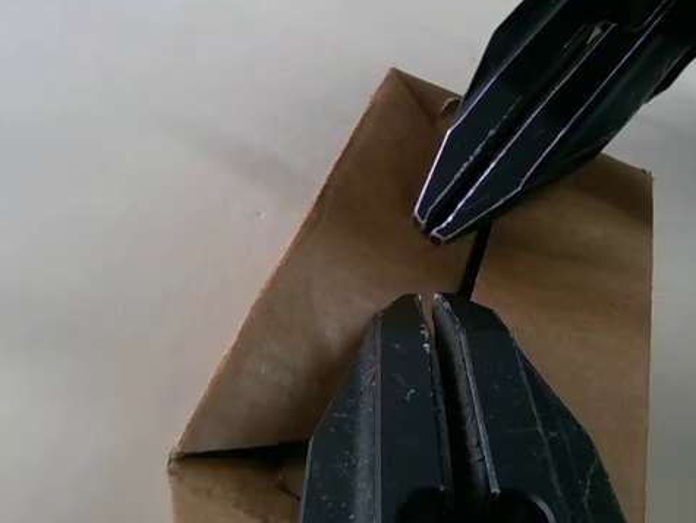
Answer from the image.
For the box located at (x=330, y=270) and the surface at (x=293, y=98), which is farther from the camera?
The surface at (x=293, y=98), by depth.
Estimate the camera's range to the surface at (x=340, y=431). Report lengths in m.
I'd estimate 0.065m.
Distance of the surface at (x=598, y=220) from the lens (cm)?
11.5cm.
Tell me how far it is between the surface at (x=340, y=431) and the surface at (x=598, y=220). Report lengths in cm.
Approximately 7.8cm.
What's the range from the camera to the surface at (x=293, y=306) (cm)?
Its depth is about 9.8cm.
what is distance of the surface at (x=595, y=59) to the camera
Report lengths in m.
The depth is 0.108m.
